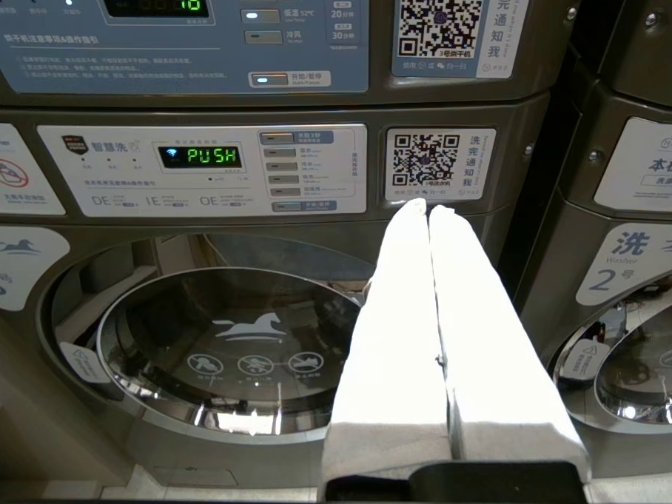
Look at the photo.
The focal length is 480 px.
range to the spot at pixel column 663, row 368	74 centimeters
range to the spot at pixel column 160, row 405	78 centimeters
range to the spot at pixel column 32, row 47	38 centimeters
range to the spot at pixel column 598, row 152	46 centimeters
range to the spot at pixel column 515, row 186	50 centimeters
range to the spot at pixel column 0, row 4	36 centimeters
